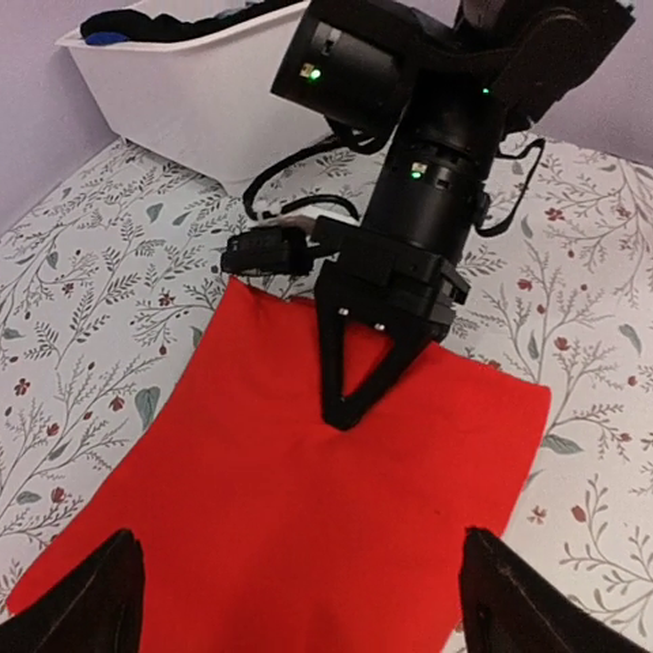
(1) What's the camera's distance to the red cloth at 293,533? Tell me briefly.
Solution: About 8.9 inches from the camera.
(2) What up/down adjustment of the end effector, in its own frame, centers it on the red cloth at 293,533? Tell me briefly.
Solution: Go 4.4 inches down.
